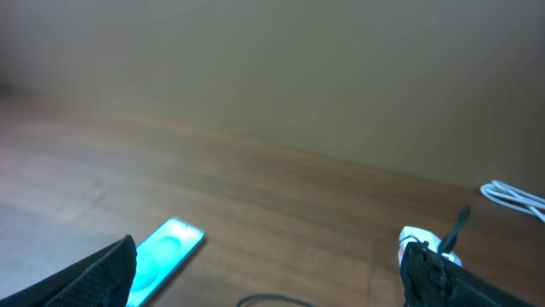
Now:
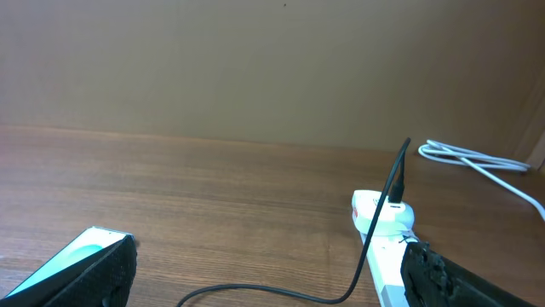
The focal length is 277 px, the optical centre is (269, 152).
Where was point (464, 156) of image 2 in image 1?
[533, 205]
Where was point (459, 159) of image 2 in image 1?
[527, 207]
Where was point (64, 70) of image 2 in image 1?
[153, 67]
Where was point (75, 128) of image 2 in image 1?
[154, 116]
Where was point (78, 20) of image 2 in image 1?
[171, 25]
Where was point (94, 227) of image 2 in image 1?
[174, 219]
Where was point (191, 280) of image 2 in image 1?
[247, 285]
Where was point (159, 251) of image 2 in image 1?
[222, 252]
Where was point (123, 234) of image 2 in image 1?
[194, 231]
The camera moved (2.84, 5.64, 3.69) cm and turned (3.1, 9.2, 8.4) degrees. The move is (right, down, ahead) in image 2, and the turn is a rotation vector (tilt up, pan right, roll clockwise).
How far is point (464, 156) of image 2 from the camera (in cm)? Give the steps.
Same point in image 1: (533, 205)
Lens distortion: small
Corrected for the turn = (533, 205) rotated by (-3.1, -9.2, -8.4) degrees = (466, 181)
Shift in y = 181 - 156 = 25 px
Pixels from centre = 181 - 152 = 29 px
Depth = (focal length * move down - pixels from centre * move ahead) / shift = (277 * 5.64 - 29 * 3.69) / 25 = (1562.28 - 107.01) / 25 = 1455.27 / 25 = 58.2 cm
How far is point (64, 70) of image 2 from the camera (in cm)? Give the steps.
Same point in image 1: (153, 67)
Lens distortion: small
Corrected for the turn = (153, 67) rotated by (-3.1, -9.2, -8.4) degrees = (87, 99)
Shift in y = 99 - 70 = 29 px
Pixels from centre = 99 - 152 = -53 px
Depth = (focal length * move down - pixels from centre * move ahead) / shift = (277 * 5.64 - (-53) * 3.69) / 29 = (1562.28 - (-195.57)) / 29 = 1757.85 / 29 = 60.6 cm
